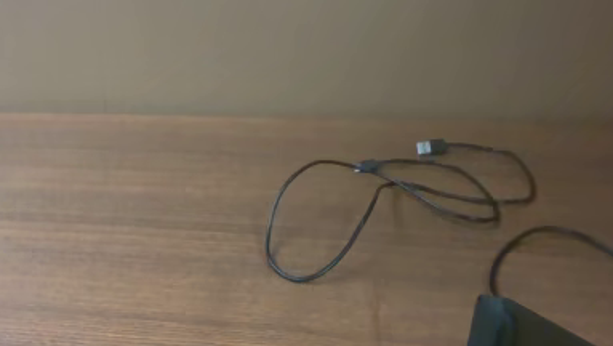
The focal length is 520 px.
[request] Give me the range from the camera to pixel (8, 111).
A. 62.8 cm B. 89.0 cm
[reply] A
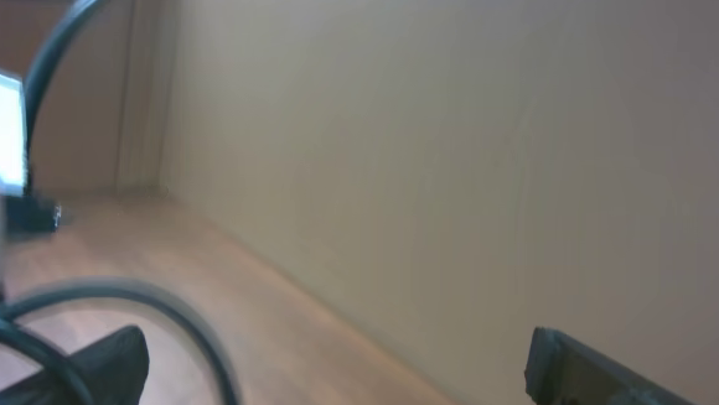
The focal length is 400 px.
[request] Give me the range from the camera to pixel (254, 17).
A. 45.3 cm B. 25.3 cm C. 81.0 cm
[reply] C
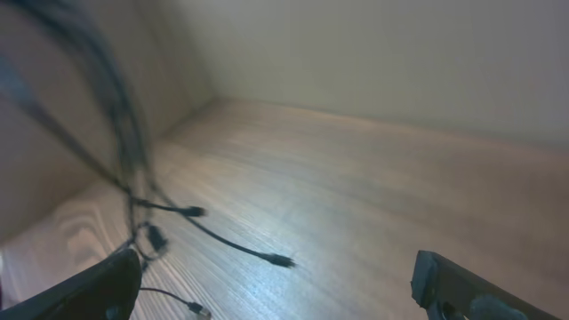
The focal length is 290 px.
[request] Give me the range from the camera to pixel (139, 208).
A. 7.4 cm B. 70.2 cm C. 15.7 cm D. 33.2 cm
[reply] B
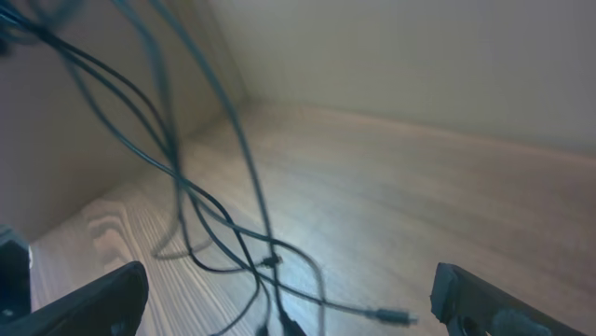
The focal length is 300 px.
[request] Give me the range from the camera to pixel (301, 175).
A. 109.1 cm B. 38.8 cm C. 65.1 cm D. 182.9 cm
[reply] C
